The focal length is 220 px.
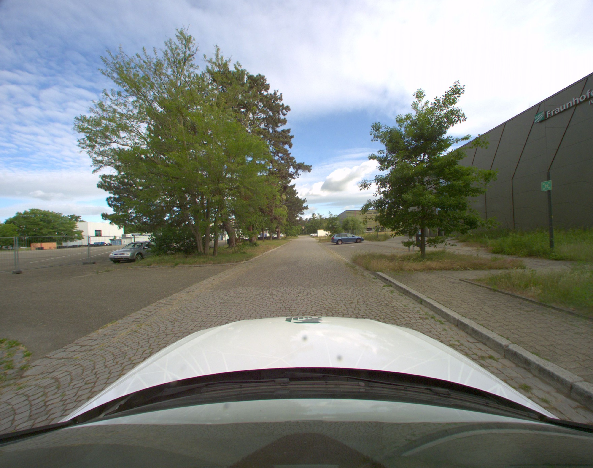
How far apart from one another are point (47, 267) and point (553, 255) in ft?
94.9

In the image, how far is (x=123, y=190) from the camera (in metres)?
18.9

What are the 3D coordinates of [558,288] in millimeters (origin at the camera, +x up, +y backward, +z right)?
(-999, -4053, 4701)

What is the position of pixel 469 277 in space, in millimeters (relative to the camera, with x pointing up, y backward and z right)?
(-1195, -5955, 4539)

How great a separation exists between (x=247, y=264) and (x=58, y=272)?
1067 cm

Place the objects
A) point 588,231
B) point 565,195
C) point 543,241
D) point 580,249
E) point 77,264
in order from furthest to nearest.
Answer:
point 77,264, point 565,195, point 588,231, point 543,241, point 580,249

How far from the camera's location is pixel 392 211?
10655 millimetres

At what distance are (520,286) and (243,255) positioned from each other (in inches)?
548

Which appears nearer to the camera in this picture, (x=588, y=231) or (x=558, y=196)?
(x=588, y=231)

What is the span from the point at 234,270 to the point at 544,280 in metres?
10.6

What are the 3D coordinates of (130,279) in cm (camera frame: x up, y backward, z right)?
(-192, -929, -713)

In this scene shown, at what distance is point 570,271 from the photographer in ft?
14.8

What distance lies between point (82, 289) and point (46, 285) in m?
2.86

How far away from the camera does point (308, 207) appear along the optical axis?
5457 cm

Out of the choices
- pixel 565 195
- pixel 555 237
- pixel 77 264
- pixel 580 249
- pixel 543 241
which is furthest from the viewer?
pixel 77 264

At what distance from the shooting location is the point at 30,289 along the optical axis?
8.02 meters

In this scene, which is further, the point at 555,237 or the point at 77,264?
the point at 77,264

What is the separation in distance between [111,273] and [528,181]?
2871 cm

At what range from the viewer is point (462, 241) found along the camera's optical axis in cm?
1900

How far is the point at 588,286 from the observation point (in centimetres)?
376

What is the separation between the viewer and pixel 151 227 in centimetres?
2036

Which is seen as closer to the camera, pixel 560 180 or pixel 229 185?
pixel 229 185

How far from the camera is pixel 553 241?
10597 mm
